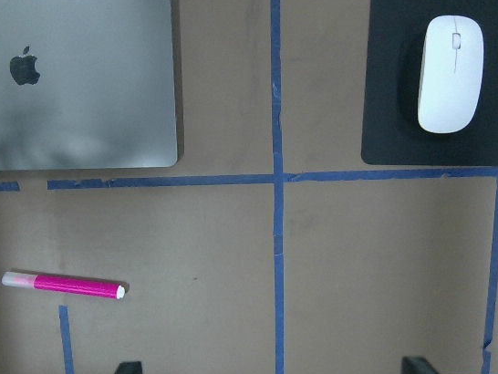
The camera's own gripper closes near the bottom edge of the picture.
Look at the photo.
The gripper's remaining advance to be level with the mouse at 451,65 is 0.276 m.
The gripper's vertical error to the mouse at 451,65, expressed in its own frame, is 0.176 m up.
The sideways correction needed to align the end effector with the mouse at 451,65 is 0.196 m right.
